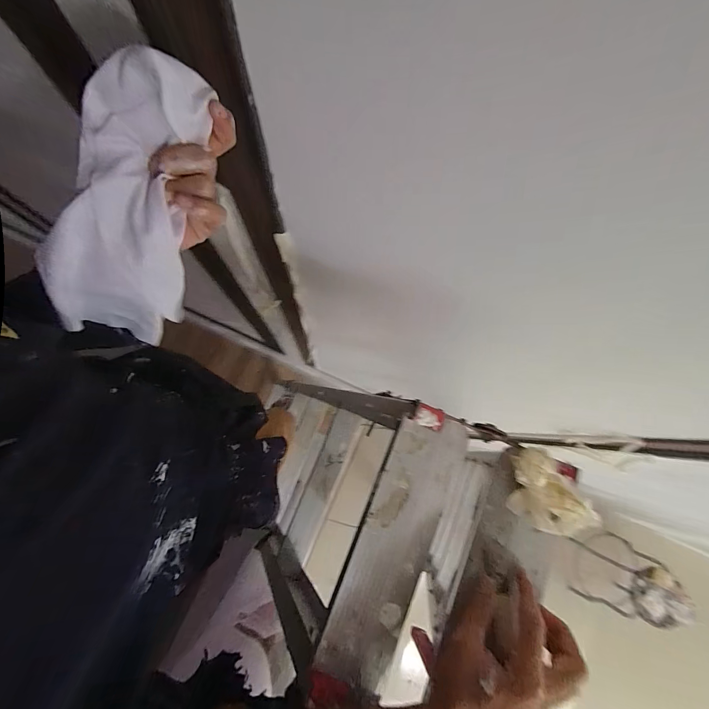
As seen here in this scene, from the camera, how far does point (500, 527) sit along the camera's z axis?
0.356 metres

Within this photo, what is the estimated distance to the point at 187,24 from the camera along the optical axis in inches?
11.61

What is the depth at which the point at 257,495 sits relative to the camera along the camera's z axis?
510 mm

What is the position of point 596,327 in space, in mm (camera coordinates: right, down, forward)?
(420, -46, 590)

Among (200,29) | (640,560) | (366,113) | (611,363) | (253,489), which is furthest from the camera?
(640,560)

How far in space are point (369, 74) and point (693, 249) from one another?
1.620 ft

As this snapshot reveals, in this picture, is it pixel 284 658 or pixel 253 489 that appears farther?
pixel 284 658

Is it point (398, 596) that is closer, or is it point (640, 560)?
point (398, 596)

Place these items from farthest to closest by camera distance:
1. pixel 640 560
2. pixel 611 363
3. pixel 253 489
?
pixel 640 560, pixel 611 363, pixel 253 489

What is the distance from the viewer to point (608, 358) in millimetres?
605

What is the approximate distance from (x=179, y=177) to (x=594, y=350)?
2.228 feet

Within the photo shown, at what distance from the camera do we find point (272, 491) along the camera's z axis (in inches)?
21.47

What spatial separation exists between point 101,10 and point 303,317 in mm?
628

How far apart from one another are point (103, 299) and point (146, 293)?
0.131 ft

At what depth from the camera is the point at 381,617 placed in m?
0.341

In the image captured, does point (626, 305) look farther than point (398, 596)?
Yes

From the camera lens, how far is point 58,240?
0.874ft

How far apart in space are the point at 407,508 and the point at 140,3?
52.4 centimetres

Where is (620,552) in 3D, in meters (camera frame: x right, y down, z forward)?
(1.450, 1.079, 1.849)

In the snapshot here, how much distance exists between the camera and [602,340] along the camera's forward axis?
0.595 meters

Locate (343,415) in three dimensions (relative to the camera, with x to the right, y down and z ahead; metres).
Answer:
(-0.020, 0.114, 0.631)

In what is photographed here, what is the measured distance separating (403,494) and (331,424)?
0.943 feet

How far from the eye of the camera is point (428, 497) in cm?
36.9
